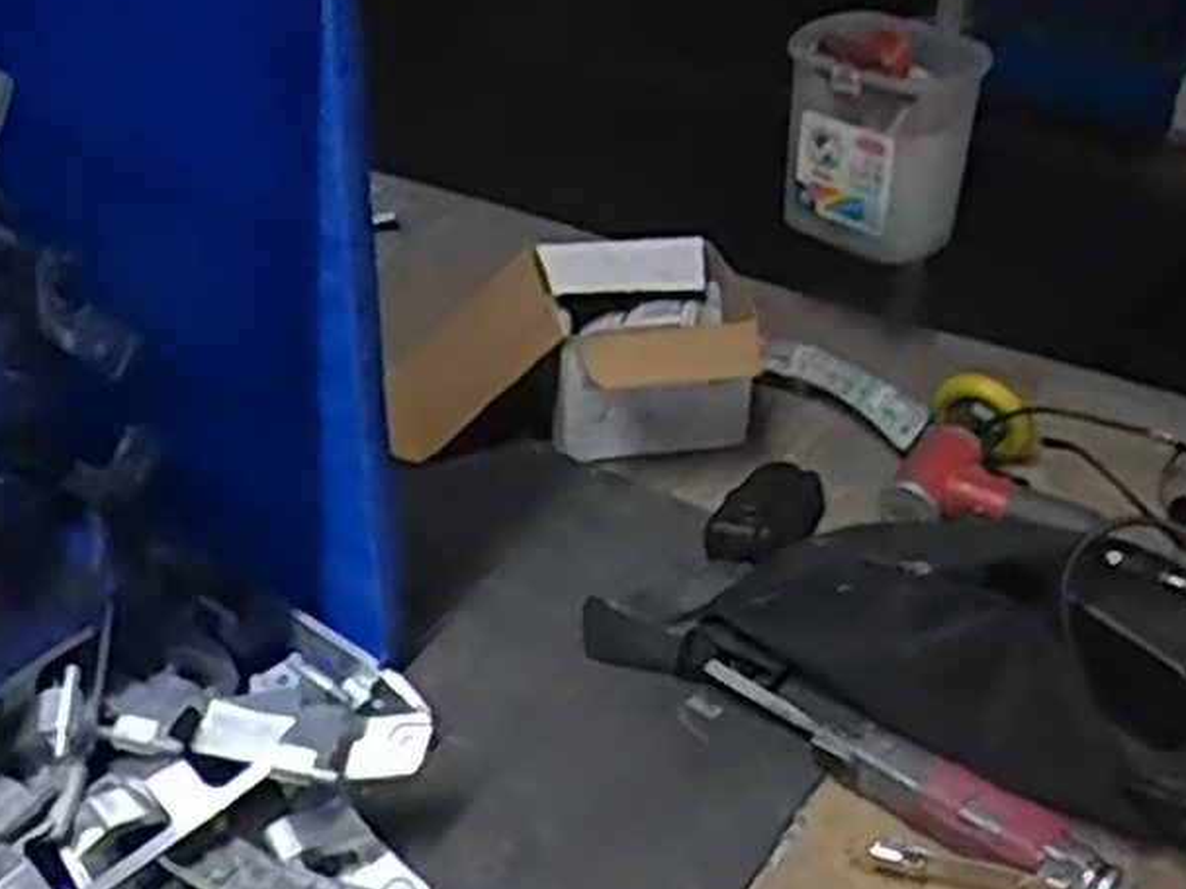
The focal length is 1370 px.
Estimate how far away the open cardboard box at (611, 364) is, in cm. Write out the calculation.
Opposite edges: (387, 369), (760, 354)
Actual span ≈ 26.1 cm
Apparent span = sqrt((760 - 387)^2 + (369 - 354)^2) = 373 px
Depth = focal length * actual span / apparent span = 1370 * 26.1 / 373 = 95.9 cm
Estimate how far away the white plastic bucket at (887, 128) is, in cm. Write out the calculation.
Opposite edges: (888, 13), (888, 264)
Actual span ≈ 18.7 cm
Apparent span = 264 - 13 = 251 px
Depth = focal length * actual span / apparent span = 1370 * 18.7 / 251 = 102.1 cm
